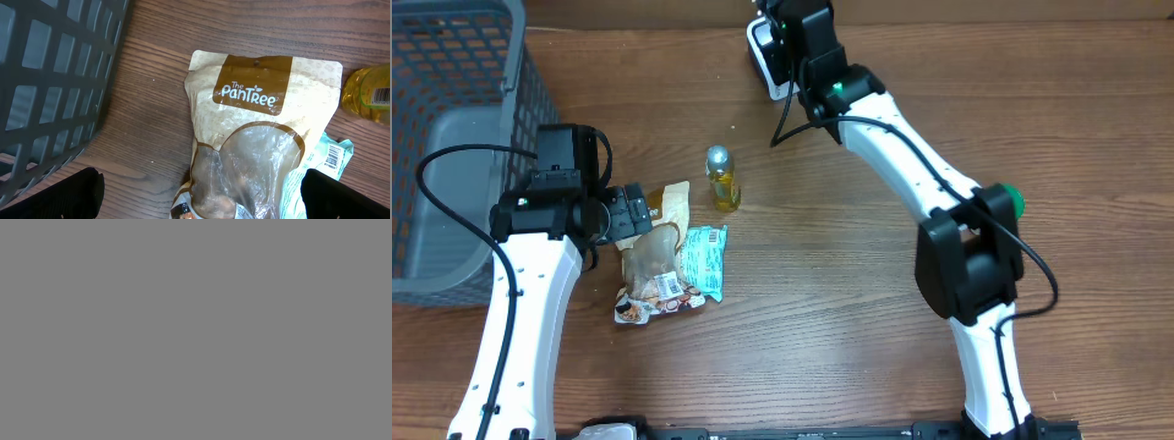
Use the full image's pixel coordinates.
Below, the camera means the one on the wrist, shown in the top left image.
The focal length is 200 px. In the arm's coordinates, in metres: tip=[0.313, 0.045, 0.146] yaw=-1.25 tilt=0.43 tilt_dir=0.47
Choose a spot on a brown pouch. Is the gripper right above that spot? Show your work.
Brown pouch: pixel (262, 122)
Going straight down, the gripper lands at: (201, 139)
Gap right in the image ≈ 0.059 m
Gap up in the image ≈ 0.019 m
Image right, in the arm's axes = (cos(yaw), sin(yaw)) = (cos(-1.25), sin(-1.25)) = (0.315, -0.949)
Image up, in the arm's axes = (-sin(yaw), cos(yaw)) = (0.949, 0.315)
Move = gap right × image right + gap up × image up = 0.059 × (0.315, -0.949) + 0.019 × (0.949, 0.315) = (0.037, -0.050) m
Goal = tip + move = (0.313, 0.045) + (0.037, -0.050) = (0.350, -0.005) m
Distance to move = √(0.037² + (-0.050)²) = 0.062 m
Lined up (within 0.02 m)? 0.062 ≥ 0.02, so no
